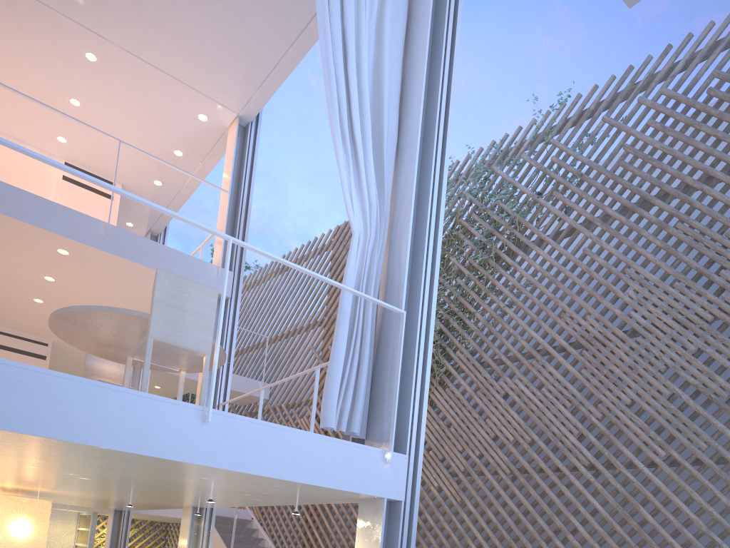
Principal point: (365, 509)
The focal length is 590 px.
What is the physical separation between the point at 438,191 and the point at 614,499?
6.26 ft

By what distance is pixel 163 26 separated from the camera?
3.13 metres

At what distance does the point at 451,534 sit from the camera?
4.07 meters

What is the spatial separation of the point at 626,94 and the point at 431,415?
7.56 feet

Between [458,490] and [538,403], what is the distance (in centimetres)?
79

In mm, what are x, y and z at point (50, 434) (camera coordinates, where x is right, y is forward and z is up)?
(-757, 1414, 181)

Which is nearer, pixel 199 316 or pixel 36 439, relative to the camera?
pixel 36 439

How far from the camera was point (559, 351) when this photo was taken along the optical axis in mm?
3714

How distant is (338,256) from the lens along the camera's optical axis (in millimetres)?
5590

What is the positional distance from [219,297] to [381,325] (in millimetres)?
1918

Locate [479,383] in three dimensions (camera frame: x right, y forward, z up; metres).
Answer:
(0.79, 4.06, 0.87)

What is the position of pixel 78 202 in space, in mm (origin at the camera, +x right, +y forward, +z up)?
(-2140, 4386, 2299)

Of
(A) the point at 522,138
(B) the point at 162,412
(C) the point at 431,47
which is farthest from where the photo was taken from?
(A) the point at 522,138

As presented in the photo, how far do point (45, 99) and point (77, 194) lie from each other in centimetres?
69

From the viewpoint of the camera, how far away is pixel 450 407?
4.22 m

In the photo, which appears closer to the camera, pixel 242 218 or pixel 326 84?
pixel 326 84

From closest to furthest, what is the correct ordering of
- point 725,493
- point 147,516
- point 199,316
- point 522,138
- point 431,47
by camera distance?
point 199,316, point 431,47, point 725,493, point 522,138, point 147,516

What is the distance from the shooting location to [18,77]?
11.8 feet

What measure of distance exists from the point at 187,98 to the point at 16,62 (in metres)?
0.99

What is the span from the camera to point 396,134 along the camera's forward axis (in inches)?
87.1

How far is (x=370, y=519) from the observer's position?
208cm

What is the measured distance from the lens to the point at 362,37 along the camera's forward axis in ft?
6.92

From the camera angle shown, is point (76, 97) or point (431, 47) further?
point (76, 97)
